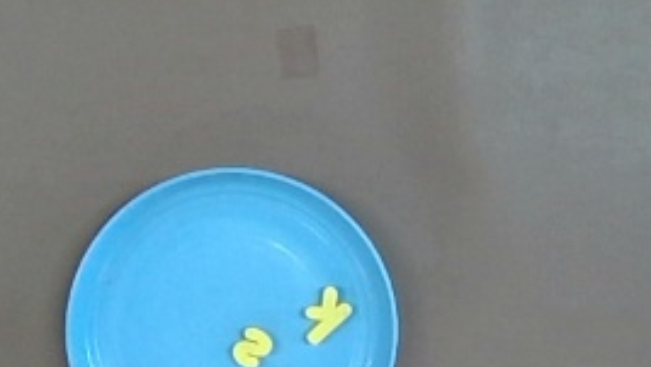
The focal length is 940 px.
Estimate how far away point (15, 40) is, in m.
0.561
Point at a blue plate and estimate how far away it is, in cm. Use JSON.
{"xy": [219, 253], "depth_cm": 57.7}
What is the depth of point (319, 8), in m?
0.565
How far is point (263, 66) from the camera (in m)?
0.568
